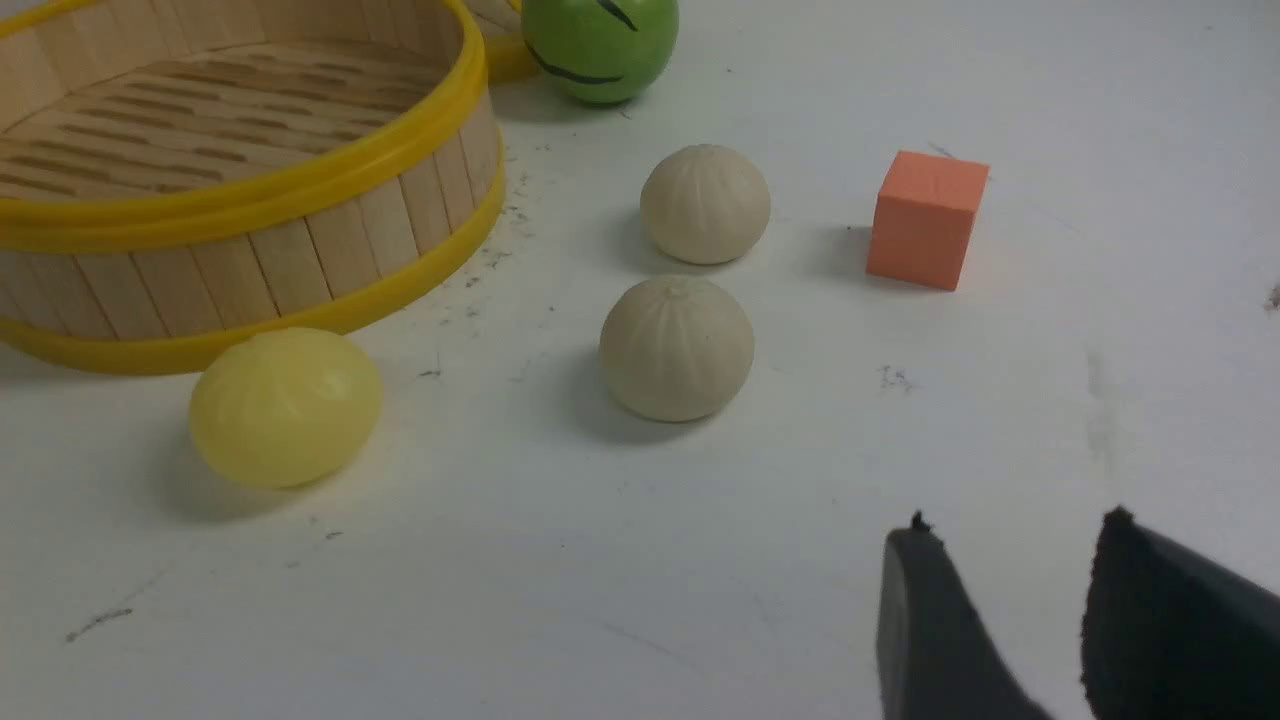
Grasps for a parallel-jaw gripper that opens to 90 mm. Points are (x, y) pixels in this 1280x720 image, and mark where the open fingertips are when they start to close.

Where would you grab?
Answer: [[543, 363], [814, 382]]

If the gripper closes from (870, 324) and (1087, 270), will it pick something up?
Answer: No

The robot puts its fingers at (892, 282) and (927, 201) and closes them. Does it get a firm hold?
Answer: Yes

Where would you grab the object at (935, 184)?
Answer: [[851, 228], [1001, 258]]

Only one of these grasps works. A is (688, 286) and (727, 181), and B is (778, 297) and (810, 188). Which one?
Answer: A

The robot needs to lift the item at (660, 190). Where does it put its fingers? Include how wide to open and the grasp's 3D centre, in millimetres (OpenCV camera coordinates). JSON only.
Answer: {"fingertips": [[609, 225], [802, 239]], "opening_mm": 77, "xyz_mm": [18, -57, 358]}

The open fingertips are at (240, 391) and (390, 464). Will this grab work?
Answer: Yes

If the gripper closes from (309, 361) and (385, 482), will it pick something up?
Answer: Yes

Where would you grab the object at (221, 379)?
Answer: [[175, 493], [412, 376]]

